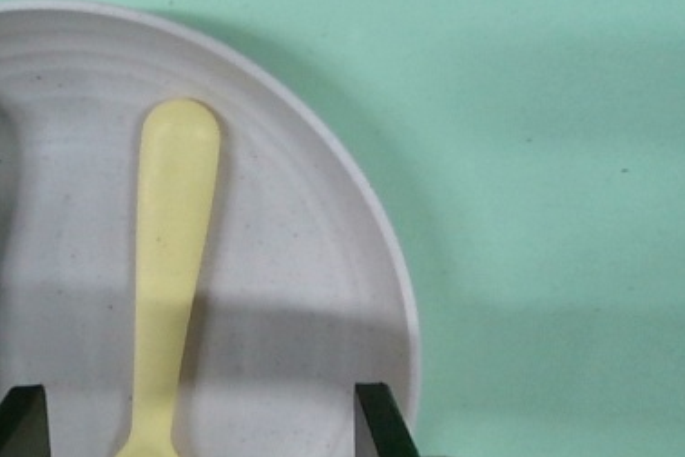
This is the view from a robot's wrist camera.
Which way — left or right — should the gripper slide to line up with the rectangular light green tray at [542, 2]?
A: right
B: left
A
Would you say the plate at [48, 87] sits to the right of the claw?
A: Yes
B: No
B
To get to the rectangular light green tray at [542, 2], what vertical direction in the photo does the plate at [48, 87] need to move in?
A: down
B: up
B
